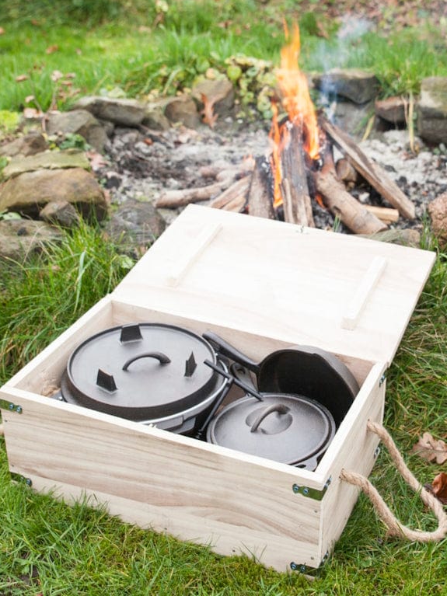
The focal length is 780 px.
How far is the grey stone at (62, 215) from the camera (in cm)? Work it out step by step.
Endpoints: (40, 210), (79, 223)
Physical span ≈ 18.4 cm
Apparent span = √((79 − 40)² + (223 − 210)²) = 41 px
Depth = focal length × physical span ÷ apparent span = 780 × 18.4 ÷ 41 = 350.0 cm
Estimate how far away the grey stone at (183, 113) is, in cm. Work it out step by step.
Endpoints: (163, 112), (199, 112)
Physical span ≈ 23.4 cm
Apparent span = 199 − 163 = 36 px
Depth = focal length × physical span ÷ apparent span = 780 × 23.4 ÷ 36 = 507.0 cm
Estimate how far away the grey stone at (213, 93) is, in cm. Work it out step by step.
Endpoints: (191, 93), (234, 93)
Physical span ≈ 28.6 cm
Apparent span = 234 − 191 = 43 px
Depth = focal length × physical span ÷ apparent span = 780 × 28.6 ÷ 43 = 518.8 cm
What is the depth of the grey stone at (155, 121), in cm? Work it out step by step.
Endpoints: (142, 124), (170, 124)
Physical span ≈ 17.2 cm
Apparent span = 170 − 142 = 28 px
Depth = focal length × physical span ÷ apparent span = 780 × 17.2 ÷ 28 = 479.1 cm
